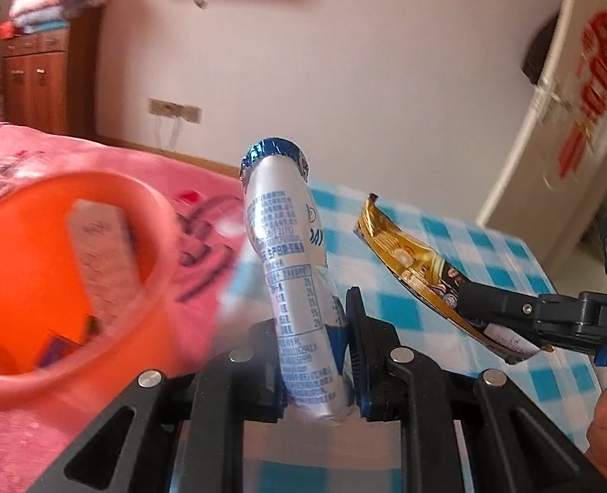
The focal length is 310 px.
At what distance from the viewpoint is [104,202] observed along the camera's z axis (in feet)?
0.78

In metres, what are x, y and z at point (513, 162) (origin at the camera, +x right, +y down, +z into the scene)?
(0.858, -0.332, 0.995)

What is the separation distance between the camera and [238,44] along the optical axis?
1.23 m

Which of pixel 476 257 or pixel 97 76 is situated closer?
pixel 476 257

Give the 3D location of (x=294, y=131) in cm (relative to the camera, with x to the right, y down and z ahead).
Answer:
(-4.9, -58.8, 148.0)

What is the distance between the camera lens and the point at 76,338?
24.6 centimetres

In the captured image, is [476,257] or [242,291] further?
[476,257]

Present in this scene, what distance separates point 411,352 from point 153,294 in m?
0.13

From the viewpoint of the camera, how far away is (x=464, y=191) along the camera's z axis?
1.53 metres

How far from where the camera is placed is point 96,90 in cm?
143.2

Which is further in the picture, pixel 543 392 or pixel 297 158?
pixel 543 392

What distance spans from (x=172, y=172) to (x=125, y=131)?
1352mm

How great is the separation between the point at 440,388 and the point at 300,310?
4.1 cm

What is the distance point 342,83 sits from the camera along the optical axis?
1.29 meters

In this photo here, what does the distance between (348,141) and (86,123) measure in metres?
1.67

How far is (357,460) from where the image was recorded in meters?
0.21

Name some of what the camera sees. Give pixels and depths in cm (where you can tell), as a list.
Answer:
- milk pouch (295,274): 7.9 cm
- orange bin (37,289)

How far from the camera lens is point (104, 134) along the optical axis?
1625mm
